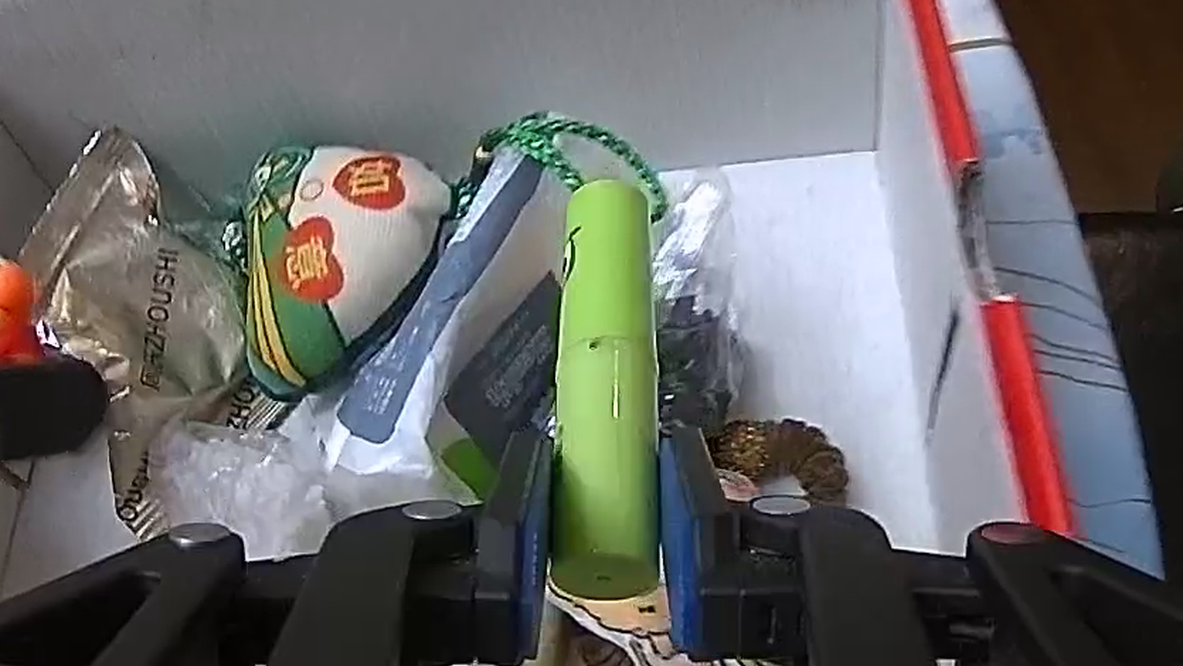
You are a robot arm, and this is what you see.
If someone behind the camera can't find the lime tube, should I say check to the right or left of the silver packet at column 135, row 299? -> Right
If a divider is placed between the lime tube and the silver packet at column 135, row 299, on which side of it in the image does the silver packet at column 135, row 299 end up, left or right? -> Left
First claim: the lime tube is nearer the camera than the silver packet at column 135, row 299. Second claim: the silver packet at column 135, row 299 is nearer the camera than the lime tube. Which is true, the second claim or the first claim? -> The first claim
